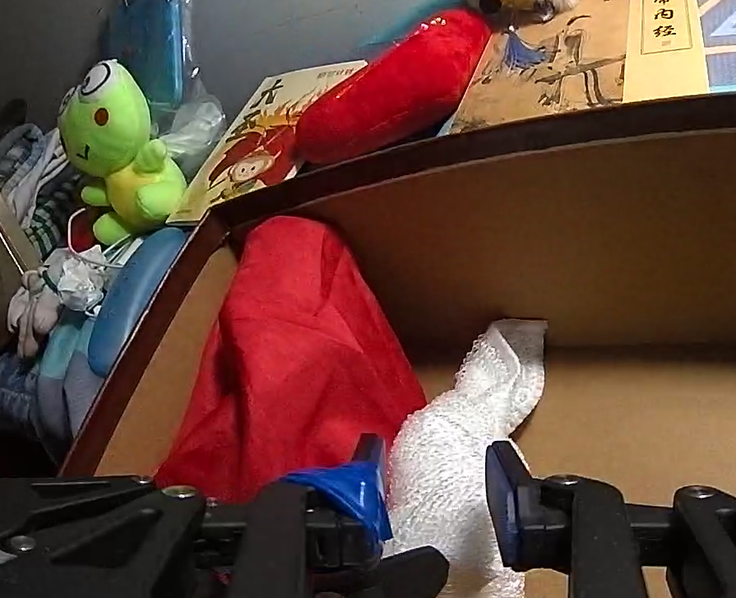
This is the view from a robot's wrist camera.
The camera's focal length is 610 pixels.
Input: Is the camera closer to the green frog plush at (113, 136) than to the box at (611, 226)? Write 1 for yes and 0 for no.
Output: 0
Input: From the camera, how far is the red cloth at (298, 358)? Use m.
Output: It's 0.218 meters away.
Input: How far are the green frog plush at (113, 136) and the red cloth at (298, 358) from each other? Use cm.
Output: That's roughly 44.9 centimeters.
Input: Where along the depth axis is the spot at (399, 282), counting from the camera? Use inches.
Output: 10.8 inches or so.
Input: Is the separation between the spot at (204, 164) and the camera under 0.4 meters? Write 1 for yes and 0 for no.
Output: 0
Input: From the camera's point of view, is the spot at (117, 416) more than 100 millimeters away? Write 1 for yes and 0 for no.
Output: 1
